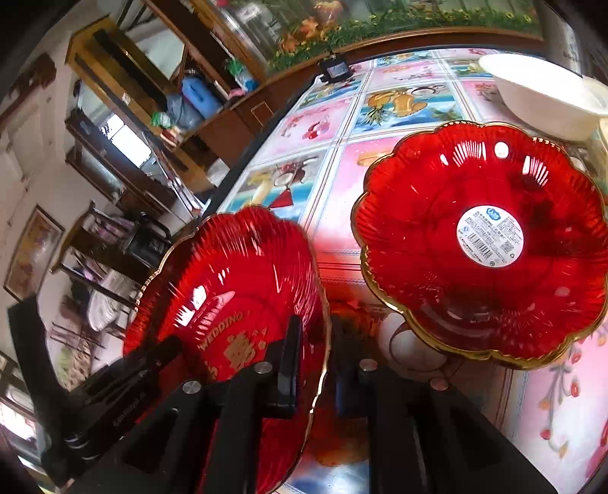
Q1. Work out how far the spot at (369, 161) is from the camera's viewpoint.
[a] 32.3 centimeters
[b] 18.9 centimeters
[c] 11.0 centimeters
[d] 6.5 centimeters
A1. [b]

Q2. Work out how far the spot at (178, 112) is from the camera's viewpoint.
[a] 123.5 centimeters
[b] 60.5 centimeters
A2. [a]

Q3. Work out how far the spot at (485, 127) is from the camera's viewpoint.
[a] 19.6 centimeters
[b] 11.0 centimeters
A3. [b]

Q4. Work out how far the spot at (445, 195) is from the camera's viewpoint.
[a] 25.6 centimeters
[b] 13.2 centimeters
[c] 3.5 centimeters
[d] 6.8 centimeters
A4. [b]

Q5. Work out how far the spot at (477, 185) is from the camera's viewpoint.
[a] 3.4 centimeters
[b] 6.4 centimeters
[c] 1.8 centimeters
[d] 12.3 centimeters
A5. [d]

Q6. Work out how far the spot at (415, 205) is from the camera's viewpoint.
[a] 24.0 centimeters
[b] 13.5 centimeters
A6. [b]

